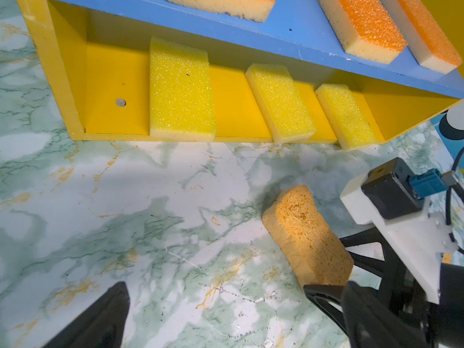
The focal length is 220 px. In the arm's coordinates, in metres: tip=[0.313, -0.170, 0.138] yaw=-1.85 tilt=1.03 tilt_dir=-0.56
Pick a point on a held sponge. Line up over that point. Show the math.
Held sponge: pixel (303, 233)
Where the gripper would land: (172, 295)
Error right in the picture ≈ 0.129 m
Error up in the picture ≈ 0.057 m
Picture right, in the arm's axes = (cos(yaw), sin(yaw)) = (cos(-1.85), sin(-1.85)) = (-0.276, -0.961)
Picture up, in the arm's axes = (-sin(yaw), cos(yaw)) = (0.961, -0.276)
Move = error right * picture right + error up * picture up = 0.129 * (-0.276, -0.961) + 0.057 * (0.961, -0.276) = (0.019, -0.140) m
Target = tip + move = (0.313, -0.170) + (0.019, -0.140) = (0.332, -0.310) m
Length of the move = sqrt(0.019^2 + (-0.140)^2) = 0.141 m
Lined up to begin with (within 0.02 m)? 0.141 >= 0.02, so no
